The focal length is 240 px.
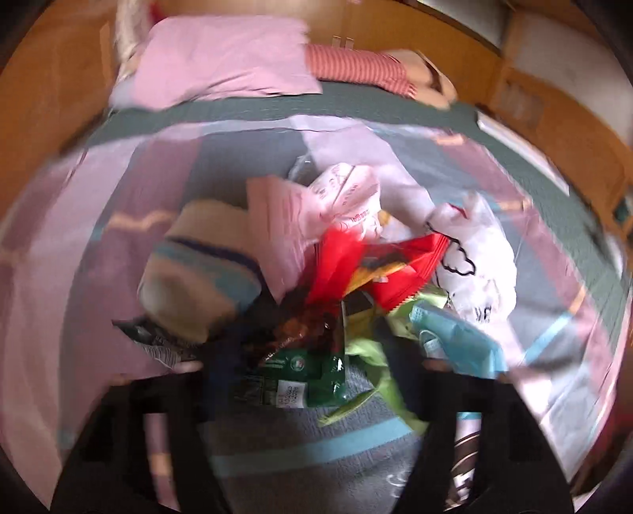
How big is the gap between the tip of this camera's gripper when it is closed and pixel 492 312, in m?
0.135

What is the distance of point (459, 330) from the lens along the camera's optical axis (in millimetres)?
125

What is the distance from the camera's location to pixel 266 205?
122mm

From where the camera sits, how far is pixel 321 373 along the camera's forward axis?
4.00 inches

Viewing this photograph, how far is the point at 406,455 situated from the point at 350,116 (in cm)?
52.3

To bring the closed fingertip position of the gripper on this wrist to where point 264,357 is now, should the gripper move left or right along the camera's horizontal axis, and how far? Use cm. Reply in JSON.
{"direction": "left", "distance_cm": 2.4}

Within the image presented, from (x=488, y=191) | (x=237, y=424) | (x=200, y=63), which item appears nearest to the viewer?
(x=237, y=424)

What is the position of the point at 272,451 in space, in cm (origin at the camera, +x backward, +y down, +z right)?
(-10.8, 11.5, -2.4)

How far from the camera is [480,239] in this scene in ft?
0.459

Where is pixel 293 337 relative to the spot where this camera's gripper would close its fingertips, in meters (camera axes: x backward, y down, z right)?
(0.020, 0.001, -0.010)

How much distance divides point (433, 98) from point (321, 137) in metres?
0.657

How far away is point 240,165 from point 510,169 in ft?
2.122

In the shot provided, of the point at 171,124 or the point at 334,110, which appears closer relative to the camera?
the point at 171,124

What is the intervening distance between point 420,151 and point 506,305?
31.7 centimetres

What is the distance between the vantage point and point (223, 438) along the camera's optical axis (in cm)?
10.8

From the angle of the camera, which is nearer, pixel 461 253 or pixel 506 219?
pixel 461 253

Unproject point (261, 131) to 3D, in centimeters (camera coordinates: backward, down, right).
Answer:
(-33.9, -19.5, -8.1)

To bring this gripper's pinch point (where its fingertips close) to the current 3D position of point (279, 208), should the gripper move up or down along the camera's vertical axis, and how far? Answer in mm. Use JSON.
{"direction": "up", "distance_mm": 61}

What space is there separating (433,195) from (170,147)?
0.378 metres

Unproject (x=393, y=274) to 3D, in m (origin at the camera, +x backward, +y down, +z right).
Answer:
(-0.125, 0.010, 0.042)

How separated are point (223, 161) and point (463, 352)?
31.2 centimetres

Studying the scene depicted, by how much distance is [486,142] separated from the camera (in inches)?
21.72

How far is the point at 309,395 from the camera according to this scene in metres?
0.100

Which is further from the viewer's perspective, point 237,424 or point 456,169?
point 456,169

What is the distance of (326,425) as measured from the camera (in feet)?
0.401

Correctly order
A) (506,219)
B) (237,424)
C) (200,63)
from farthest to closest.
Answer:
1. (200,63)
2. (506,219)
3. (237,424)

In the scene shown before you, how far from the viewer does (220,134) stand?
0.325 meters
